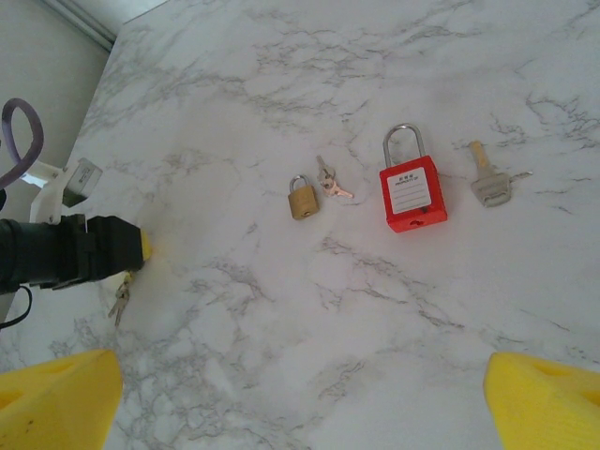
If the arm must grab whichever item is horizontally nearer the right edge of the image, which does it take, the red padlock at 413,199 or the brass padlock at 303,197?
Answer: the red padlock
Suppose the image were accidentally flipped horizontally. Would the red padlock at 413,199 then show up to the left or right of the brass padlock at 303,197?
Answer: left
